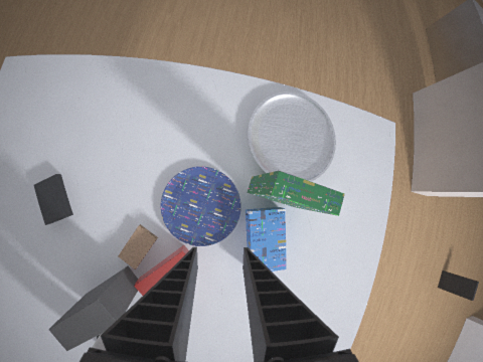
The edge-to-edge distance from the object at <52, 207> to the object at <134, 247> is 0.135 meters.
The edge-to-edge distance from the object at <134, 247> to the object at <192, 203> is 0.029 meters.
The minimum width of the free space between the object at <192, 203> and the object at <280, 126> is 0.062 meters.
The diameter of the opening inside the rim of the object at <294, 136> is 0.194 meters.
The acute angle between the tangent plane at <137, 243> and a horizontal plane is 0°.
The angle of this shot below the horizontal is 80°.
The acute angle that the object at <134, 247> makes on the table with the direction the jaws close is 54°.
